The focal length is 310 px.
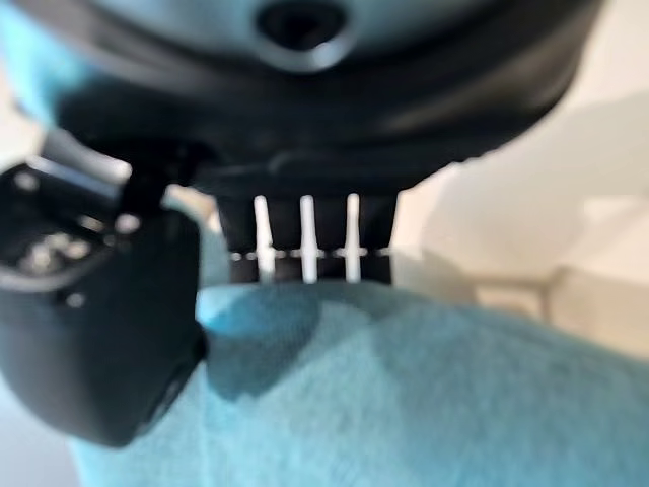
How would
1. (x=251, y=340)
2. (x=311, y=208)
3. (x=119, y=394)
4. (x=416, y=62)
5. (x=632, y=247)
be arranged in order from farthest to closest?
(x=632, y=247) > (x=311, y=208) > (x=251, y=340) > (x=119, y=394) > (x=416, y=62)

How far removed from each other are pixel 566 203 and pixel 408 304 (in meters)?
0.163

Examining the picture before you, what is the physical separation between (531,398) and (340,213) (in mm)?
76

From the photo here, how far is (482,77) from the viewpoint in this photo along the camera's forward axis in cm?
4.7

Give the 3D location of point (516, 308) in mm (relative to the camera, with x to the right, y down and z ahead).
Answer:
(130, 37, 207)

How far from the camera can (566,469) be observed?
0.066 metres

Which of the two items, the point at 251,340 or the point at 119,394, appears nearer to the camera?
the point at 119,394

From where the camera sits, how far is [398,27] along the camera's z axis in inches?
1.66

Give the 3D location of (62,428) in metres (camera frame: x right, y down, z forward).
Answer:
(-0.057, 0.038, 0.067)

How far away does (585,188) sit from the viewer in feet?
0.606

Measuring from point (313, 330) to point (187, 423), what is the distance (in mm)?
41

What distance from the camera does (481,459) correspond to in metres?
0.069

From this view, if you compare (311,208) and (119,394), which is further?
(311,208)

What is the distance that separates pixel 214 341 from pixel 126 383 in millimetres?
28

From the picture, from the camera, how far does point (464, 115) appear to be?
2.11 inches

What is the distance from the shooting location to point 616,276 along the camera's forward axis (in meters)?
0.175

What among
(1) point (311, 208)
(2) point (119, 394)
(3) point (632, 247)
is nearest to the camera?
(2) point (119, 394)

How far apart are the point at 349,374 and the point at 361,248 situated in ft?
0.174

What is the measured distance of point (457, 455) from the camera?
70 millimetres

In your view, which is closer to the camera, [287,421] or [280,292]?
[287,421]

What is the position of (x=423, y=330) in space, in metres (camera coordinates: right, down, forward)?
(0.030, 0.023, 0.091)

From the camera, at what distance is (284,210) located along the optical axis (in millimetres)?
110

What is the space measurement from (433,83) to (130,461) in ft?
0.365
